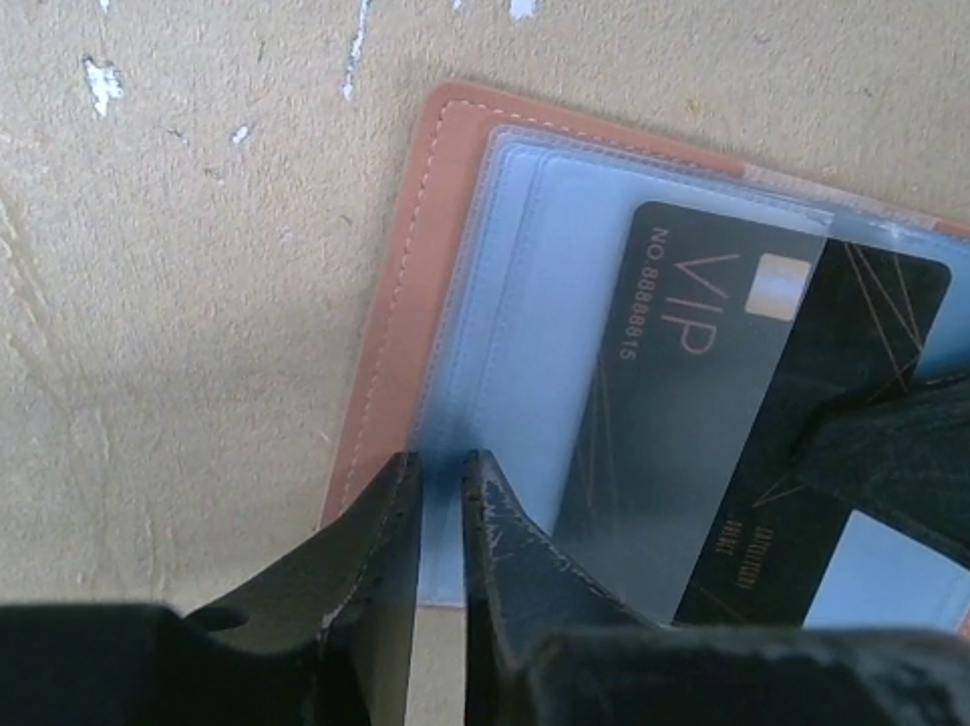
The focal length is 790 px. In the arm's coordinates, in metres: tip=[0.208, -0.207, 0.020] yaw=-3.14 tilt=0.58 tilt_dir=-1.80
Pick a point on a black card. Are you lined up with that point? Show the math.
Black card: pixel (745, 324)
Going straight down, the gripper lands at: (437, 450)
Gap right in the picture ≈ 0.058 m
Gap up in the picture ≈ 0.026 m
Picture right, in the arm's axes = (cos(yaw), sin(yaw)) = (cos(-3.14), sin(-3.14)) = (-1.000, -0.002)
Picture up, in the arm's axes = (-sin(yaw), cos(yaw)) = (0.002, -1.000)
Move = gap right × picture right + gap up × picture up = 0.058 × (-1.000, -0.002) + 0.026 × (0.002, -1.000) = (-0.058, -0.026) m
Target = tip + move = (0.208, -0.207) + (-0.058, -0.026) = (0.150, -0.233) m
Distance to move = √((-0.058)² + (-0.026)²) = 0.064 m
Lined up (within 0.02 m)? 0.064 ≥ 0.02, so no
